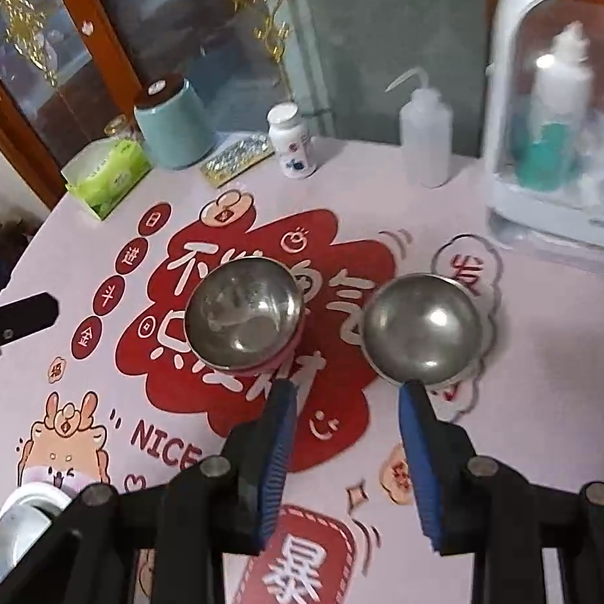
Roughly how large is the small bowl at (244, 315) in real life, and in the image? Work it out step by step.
Real span ≈ 11.8 cm
Opposite edges: (206, 364), (285, 267)
Span in pixels = √((285 - 206)² + (364 - 267)²) = 125 px
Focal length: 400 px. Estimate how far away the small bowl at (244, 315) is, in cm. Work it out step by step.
Distance from the camera = focal length · real span / span in pixels = 400 · 11.8 / 125 = 37.8 cm
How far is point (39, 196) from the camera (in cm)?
113.4
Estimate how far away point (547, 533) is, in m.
0.065
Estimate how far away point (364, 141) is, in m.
0.563
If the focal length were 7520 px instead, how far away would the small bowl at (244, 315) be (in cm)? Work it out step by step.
Distance from the camera = focal length · real span / span in pixels = 7520 · 11.8 / 125 = 709.9 cm
